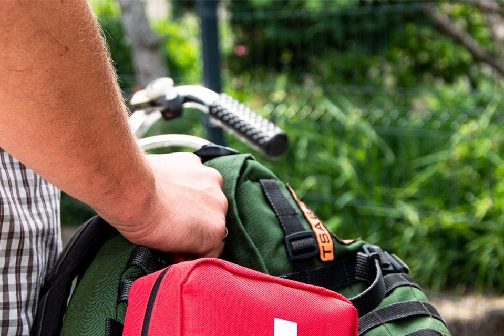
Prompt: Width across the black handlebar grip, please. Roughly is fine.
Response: Just about 36 mm.

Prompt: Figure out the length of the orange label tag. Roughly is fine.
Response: Somewhere around 89 mm.

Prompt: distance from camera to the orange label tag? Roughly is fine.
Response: 1123 mm, roughly.

